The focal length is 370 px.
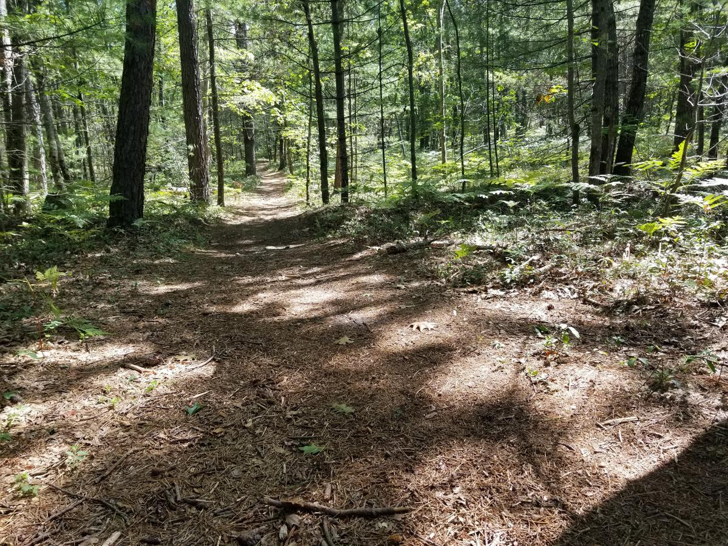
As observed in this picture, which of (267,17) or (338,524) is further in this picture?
(267,17)

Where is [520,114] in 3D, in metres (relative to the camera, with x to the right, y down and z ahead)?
(14.05, -14.21, 33.66)

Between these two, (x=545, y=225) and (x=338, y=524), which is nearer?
(x=338, y=524)

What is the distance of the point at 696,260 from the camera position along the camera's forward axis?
14.8 feet

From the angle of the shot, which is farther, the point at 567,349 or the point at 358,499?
the point at 567,349

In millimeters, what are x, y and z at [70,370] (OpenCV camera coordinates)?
(-2539, 843, 3238)

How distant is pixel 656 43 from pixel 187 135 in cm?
1691

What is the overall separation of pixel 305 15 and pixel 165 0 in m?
7.38

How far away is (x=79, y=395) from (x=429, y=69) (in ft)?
72.1

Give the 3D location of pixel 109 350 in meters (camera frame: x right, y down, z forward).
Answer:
(-2.47, 0.76, 3.63)

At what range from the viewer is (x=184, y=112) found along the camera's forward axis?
12.2 metres

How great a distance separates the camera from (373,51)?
15.8 m

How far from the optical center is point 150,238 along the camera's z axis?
7.98 metres

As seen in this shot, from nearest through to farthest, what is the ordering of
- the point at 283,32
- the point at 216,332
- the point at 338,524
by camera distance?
the point at 338,524 < the point at 216,332 < the point at 283,32

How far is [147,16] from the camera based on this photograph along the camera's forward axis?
626cm

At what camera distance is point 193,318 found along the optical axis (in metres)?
4.61

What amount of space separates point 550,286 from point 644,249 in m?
1.52

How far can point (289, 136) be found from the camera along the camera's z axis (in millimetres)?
19375

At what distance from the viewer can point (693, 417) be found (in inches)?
96.6

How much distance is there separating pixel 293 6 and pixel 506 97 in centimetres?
1059

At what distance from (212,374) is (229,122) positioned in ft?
125

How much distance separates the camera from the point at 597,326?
150 inches

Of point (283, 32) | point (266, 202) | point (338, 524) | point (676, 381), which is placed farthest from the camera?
point (266, 202)
